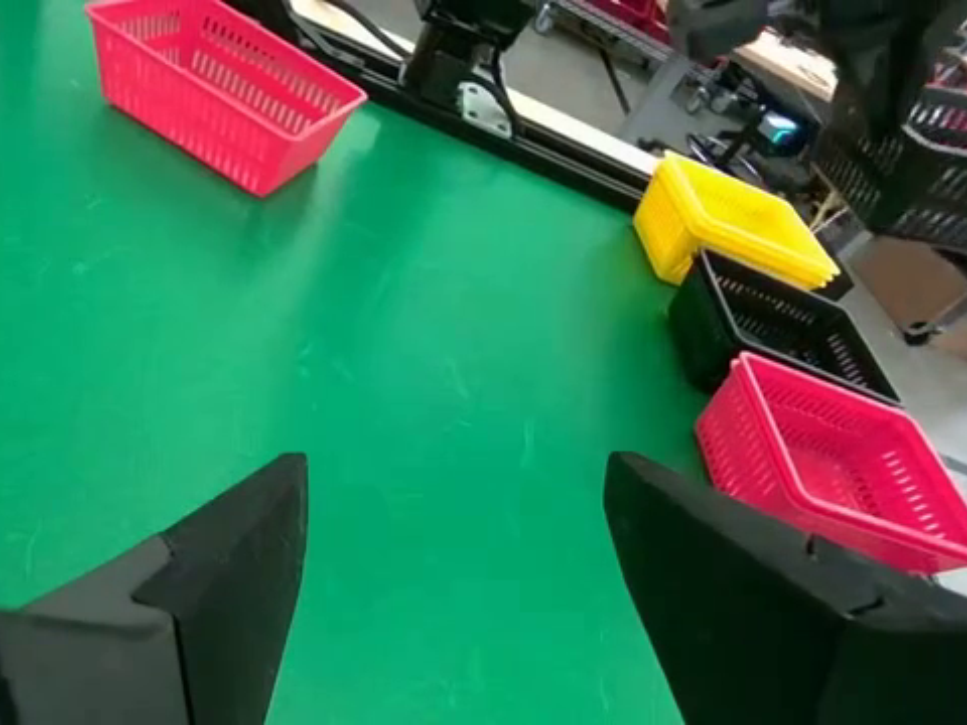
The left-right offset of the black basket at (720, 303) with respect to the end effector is 21.5 centimeters to the right.
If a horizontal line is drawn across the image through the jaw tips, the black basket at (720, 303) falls above it.
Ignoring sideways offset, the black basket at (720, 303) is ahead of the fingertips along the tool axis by 34.2 centimeters.
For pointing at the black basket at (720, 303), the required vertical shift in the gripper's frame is down.
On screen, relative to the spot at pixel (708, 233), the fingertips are lower.
